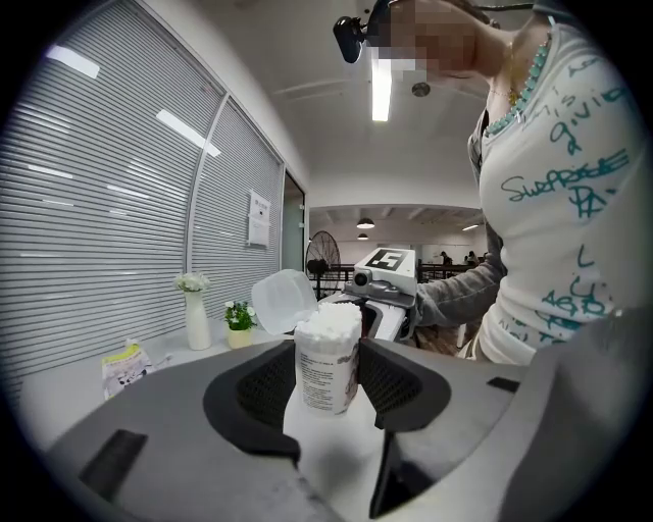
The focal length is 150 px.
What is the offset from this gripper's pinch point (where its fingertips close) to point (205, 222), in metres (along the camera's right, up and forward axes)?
(-0.798, 0.306, 0.713)

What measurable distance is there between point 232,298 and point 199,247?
18.56 inches

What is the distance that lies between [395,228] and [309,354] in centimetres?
478.3

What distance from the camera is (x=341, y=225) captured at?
15.098 feet

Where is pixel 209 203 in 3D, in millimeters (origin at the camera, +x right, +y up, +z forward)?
(-787, 390, 838)

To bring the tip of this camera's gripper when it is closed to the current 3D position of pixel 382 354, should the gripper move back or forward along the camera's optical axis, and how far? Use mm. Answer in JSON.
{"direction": "back", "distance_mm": 25}

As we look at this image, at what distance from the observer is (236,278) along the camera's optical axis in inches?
44.37

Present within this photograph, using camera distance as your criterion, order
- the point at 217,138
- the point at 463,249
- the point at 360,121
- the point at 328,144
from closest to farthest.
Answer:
the point at 217,138
the point at 360,121
the point at 328,144
the point at 463,249

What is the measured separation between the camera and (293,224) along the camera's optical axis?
272.0 cm

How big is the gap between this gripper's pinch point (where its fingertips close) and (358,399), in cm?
36.4

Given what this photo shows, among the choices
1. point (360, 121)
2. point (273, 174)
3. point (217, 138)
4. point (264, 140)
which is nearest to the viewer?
point (217, 138)

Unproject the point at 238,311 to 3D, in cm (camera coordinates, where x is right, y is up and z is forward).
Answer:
(-37.1, -20.8, 56.7)

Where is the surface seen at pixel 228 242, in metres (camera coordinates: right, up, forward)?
(-0.753, 0.148, 1.036)

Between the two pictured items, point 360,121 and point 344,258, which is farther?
point 344,258

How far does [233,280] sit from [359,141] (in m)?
3.343

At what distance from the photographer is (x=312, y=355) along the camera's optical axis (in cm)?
10.0

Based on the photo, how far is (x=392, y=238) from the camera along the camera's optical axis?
4.345m

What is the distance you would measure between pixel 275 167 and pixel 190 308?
180.9 cm

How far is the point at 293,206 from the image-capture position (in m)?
2.651

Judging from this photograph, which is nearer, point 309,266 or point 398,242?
point 309,266

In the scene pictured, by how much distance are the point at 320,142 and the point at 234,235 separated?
2.936 m

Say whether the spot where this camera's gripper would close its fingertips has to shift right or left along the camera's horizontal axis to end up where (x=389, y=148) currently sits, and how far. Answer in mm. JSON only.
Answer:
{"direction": "right", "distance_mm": 1223}

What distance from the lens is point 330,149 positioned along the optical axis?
2.761 m

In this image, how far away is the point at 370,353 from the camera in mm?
96

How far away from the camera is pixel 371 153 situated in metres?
2.612

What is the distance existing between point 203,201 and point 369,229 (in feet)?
13.902

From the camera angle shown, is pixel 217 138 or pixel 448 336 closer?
pixel 217 138
